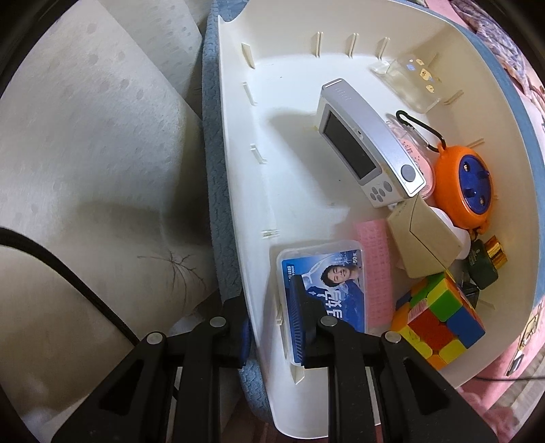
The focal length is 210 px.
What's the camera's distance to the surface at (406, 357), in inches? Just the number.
2.3
